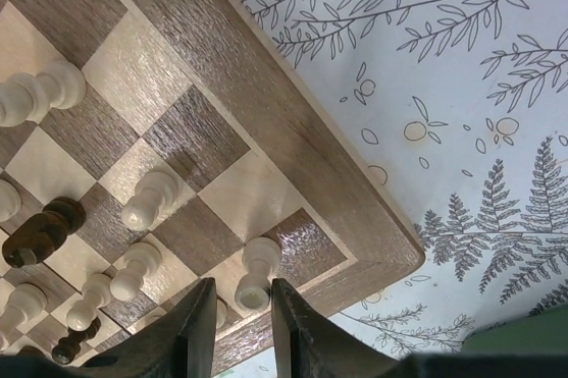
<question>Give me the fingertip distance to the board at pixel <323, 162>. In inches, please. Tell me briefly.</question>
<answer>The separation between the fingertips and the board at pixel <323, 162> measures 2.2 in.</answer>
